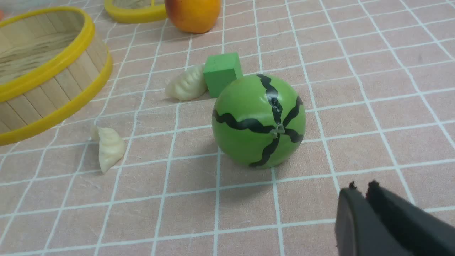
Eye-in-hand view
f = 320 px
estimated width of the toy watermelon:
0.074 m.
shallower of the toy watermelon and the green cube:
The toy watermelon.
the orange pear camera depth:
0.456 m.
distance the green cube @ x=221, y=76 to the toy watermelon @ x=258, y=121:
0.137 m.
